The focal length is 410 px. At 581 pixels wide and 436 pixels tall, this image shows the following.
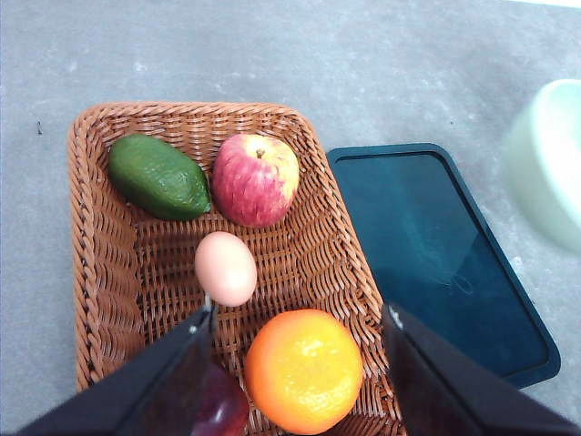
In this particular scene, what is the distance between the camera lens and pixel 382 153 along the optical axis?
464 millimetres

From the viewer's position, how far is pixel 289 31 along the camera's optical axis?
55.6cm

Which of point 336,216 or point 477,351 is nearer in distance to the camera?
point 336,216

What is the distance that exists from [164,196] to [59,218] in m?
0.097

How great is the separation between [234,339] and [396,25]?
0.540 m

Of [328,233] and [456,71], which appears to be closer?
[328,233]

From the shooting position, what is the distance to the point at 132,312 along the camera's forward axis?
296mm

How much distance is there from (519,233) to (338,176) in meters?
0.216

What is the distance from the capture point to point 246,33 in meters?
0.531

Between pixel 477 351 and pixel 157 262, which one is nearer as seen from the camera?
pixel 157 262

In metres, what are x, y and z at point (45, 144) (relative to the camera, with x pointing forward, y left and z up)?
(0.376, 0.217, 0.066)

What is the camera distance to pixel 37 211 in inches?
13.44

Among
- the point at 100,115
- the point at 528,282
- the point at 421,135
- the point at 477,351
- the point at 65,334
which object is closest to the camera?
the point at 65,334

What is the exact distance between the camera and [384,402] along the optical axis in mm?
277

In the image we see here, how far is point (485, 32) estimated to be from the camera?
2.257 feet

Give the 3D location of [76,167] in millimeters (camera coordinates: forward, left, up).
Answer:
(298, 150, 35)

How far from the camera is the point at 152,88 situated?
441mm

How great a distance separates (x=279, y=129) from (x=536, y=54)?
559mm

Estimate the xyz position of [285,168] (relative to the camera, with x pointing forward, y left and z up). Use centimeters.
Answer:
(32.3, 0.4, 3.9)

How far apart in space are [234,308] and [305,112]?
25.4 cm

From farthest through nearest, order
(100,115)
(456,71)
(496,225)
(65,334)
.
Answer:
1. (456,71)
2. (496,225)
3. (100,115)
4. (65,334)

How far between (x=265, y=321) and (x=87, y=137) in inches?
7.68

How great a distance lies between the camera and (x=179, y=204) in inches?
12.64
